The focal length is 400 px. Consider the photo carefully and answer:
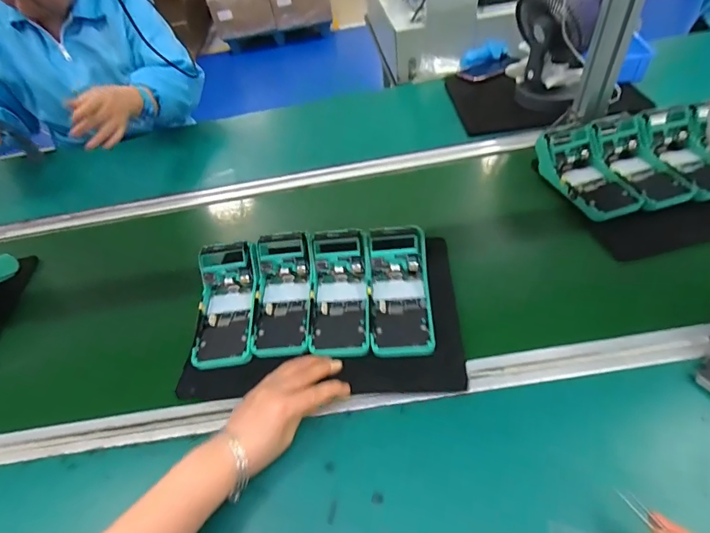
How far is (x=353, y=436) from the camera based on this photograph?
428 millimetres

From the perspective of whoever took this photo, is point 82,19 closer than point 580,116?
No

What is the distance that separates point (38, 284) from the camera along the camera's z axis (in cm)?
66.8

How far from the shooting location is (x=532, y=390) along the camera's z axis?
44.2cm

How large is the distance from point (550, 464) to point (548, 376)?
9.1cm

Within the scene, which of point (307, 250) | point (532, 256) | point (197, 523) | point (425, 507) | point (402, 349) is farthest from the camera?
point (532, 256)

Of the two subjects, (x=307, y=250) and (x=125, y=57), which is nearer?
(x=307, y=250)

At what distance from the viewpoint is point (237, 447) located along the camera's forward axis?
0.386 meters

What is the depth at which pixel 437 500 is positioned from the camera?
397 mm

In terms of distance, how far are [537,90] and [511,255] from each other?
32.2cm

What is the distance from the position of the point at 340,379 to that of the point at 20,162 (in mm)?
966

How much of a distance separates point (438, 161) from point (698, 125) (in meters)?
0.401

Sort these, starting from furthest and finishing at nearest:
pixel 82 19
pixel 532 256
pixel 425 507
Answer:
pixel 82 19
pixel 532 256
pixel 425 507

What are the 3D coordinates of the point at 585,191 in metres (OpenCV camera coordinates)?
(0.350, -0.114, 0.614)

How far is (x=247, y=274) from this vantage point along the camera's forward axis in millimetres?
557

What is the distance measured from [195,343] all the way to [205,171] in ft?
2.001

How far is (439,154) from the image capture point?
2.472 ft

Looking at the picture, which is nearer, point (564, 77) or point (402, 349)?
point (402, 349)

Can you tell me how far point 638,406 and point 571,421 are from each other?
0.231 feet

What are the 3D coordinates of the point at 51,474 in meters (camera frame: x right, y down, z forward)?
(-0.341, 0.234, 0.442)

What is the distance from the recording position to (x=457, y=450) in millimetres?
419

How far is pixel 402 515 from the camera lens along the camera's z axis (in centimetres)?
38.9

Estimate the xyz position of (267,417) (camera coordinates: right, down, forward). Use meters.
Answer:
(-0.087, 0.149, 0.394)
